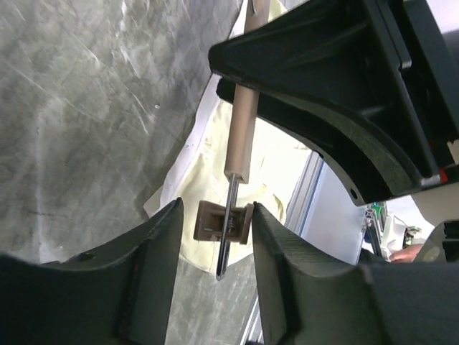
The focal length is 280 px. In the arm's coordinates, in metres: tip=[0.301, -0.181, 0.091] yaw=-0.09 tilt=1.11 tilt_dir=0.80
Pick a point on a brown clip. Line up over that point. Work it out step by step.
Brown clip: pixel (211, 213)
Spot straight below the gripper: (215, 207)
Gap right in the image ≈ -0.001 m
Gap up in the image ≈ -0.004 m
Image right, in the arm's axes = (cos(yaw), sin(yaw)) = (cos(-0.09), sin(-0.09)) = (0.996, -0.090)
Image up, in the arm's axes = (-sin(yaw), cos(yaw)) = (0.090, 0.996)
Move = gap right * image right + gap up * image up = -0.001 * (0.996, -0.090) + (-0.004) * (0.090, 0.996) = (-0.001, -0.004) m
Target = tip + move = (0.301, -0.181) + (-0.001, -0.004) = (0.300, -0.185) m
Distance to move = sqrt((-0.001)^2 + (-0.004)^2) = 0.004 m
Lined up before the move (within 0.02 m)? 0.004 < 0.02, so yes
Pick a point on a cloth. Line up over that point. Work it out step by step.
Cloth: pixel (195, 179)
Spot straight below the gripper: (215, 207)
Gap right in the image ≈ 0.051 m (measured in the arm's xy plane; from this camera angle, the point appears left of the landing spot)
Gap up in the image ≈ 0.004 m
Image right, in the arm's axes = (cos(yaw), sin(yaw)) = (cos(-0.09), sin(-0.09)) = (0.996, -0.090)
Image up, in the arm's axes = (-sin(yaw), cos(yaw)) = (0.090, 0.996)
Move = gap right * image right + gap up * image up = 0.051 * (0.996, -0.090) + 0.004 * (0.090, 0.996) = (0.051, -0.001) m
Target = tip + move = (0.301, -0.181) + (0.051, -0.001) = (0.352, -0.182) m
Distance to move = sqrt(0.051^2 + (-0.001)^2) = 0.051 m
Lined up before the move (within 0.02 m)? 0.051 >= 0.02, so no
